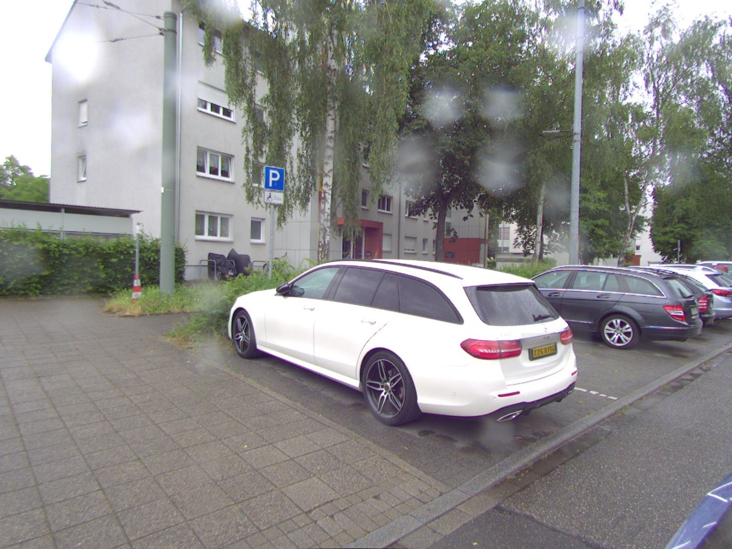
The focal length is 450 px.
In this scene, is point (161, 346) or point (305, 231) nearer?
point (161, 346)

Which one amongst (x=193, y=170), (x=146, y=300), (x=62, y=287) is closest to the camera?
(x=146, y=300)

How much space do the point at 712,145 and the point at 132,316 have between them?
35.1 meters

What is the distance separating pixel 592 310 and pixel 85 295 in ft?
39.9

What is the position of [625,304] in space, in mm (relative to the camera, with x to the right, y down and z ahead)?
(4698, 529, 8338)

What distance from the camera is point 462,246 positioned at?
39.3 m

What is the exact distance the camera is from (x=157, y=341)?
6.94 metres

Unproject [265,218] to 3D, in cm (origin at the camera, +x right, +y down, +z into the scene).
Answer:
(-503, -268, 2248)

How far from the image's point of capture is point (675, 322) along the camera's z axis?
7889 mm

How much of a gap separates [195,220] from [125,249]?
6.69 meters

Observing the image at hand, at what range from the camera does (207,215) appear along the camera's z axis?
65.0 feet

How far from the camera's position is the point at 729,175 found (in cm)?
3163

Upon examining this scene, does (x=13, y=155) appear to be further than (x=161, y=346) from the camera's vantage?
Yes

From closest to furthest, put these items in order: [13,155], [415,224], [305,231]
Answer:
[305,231]
[415,224]
[13,155]

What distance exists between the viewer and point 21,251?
35.9 ft

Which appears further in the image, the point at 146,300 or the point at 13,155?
the point at 13,155

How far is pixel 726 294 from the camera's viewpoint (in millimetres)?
11524

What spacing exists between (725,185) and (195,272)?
3453cm

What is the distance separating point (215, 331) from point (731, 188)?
33.6m

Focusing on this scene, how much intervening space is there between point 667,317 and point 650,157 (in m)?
23.2

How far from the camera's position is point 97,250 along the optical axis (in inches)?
477

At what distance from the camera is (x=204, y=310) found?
7.34 m

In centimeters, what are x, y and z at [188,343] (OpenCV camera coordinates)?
(-270, 101, 687)
